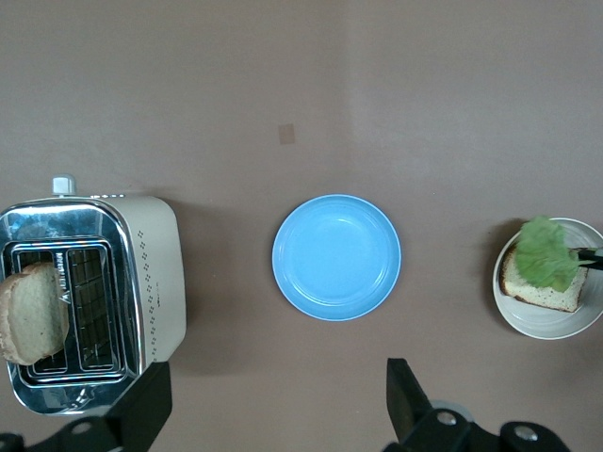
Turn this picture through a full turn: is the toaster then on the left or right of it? Left.
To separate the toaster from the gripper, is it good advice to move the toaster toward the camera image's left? Yes.
